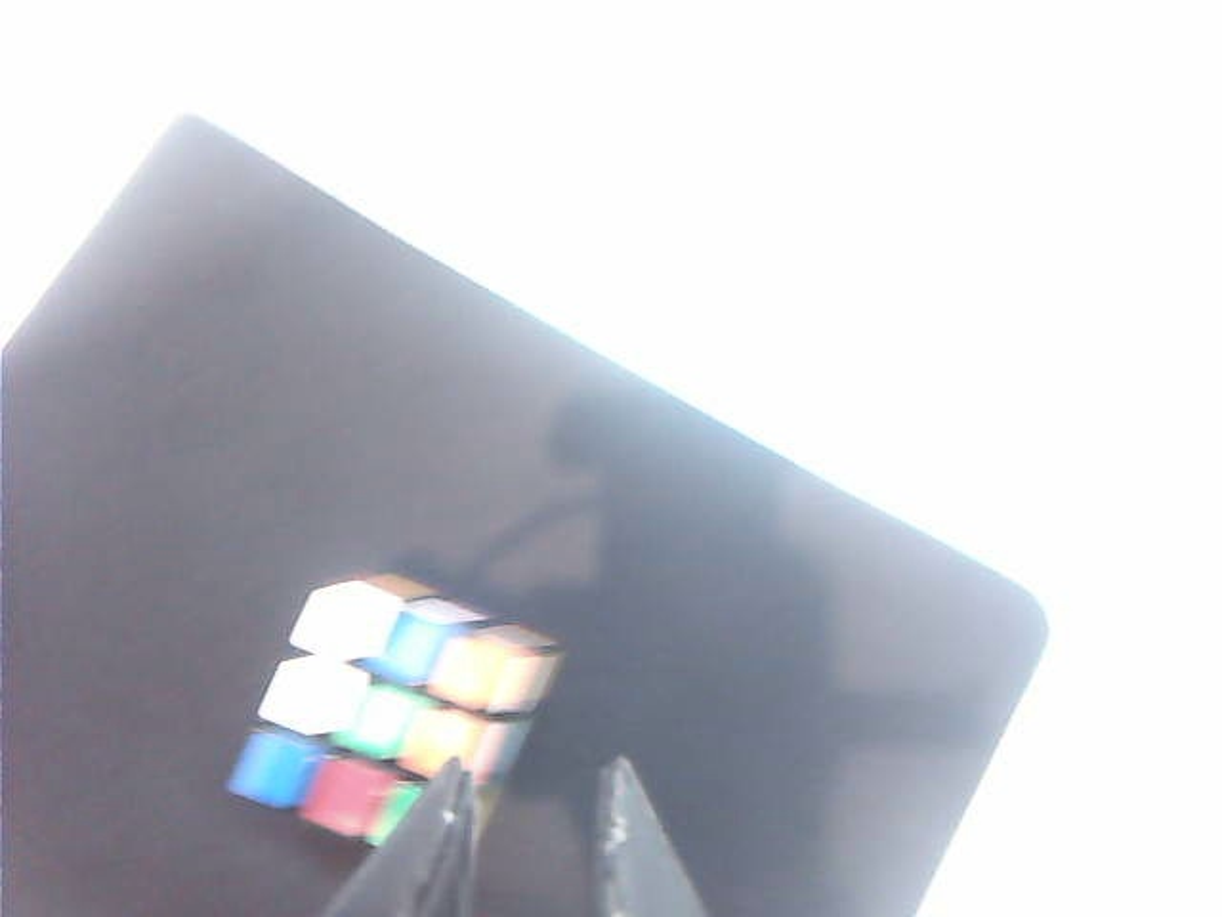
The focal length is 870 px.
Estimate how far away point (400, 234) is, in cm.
30.0
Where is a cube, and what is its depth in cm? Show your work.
Location: (273, 772)
Endpoints: (261, 801), (289, 736)
Apparent size = √((289 − 261)² + (801 − 736)²) = 71 px
Real size ≈ 1.7 cm
Depth = focal length × real size ÷ apparent size = 870 × 1.7 ÷ 71 = 20.8 cm
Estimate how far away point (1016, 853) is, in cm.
27.5
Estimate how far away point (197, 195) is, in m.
0.301
